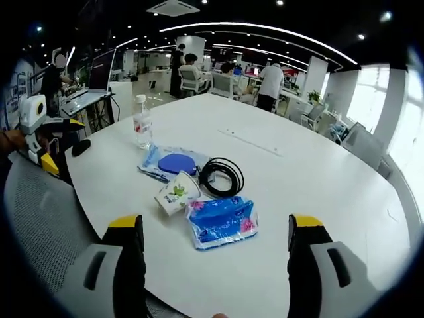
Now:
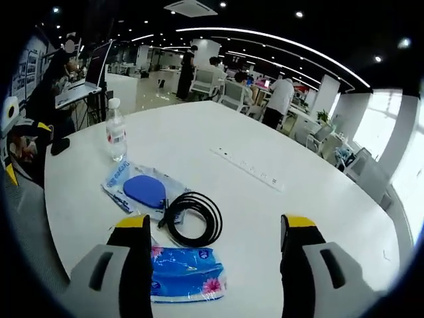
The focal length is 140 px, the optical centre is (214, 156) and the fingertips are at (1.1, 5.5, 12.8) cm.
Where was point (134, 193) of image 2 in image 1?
[168, 167]
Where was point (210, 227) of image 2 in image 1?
[234, 182]
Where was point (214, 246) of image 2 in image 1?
[241, 194]
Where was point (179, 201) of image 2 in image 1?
[209, 164]
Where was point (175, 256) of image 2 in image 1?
[215, 204]
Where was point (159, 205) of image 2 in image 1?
[191, 172]
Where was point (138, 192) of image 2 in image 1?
[172, 166]
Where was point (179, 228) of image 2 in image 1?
[212, 184]
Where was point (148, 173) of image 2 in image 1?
[176, 151]
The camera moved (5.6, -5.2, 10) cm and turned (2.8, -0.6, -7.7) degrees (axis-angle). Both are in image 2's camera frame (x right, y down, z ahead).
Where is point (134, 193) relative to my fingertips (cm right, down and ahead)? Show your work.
In image 1: (168, 167)
Lens distortion: too large to triangulate
Depth ≈ 26.9 cm
Right of the camera ≈ -18.1 cm
Down from the camera ≈ 8.3 cm
Offset = (right, down, depth) − fingertips = (-18.1, 8.3, 26.9) − (1.1, 5.5, 12.8) = (-19.2, 2.8, 14.1) cm
Would the fingertips close on that exact spot? no
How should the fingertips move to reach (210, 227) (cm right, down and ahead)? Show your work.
In image 1: (234, 182)
Lens distortion: too large to triangulate
Depth ≈ 25.6 cm
Right of the camera ≈ -0.9 cm
Down from the camera ≈ 14.4 cm
Offset = (right, down, depth) − fingertips = (-0.9, 14.4, 25.6) − (1.1, 5.5, 12.8) = (-2.0, 8.9, 12.8) cm
Would the fingertips close on that exact spot? no
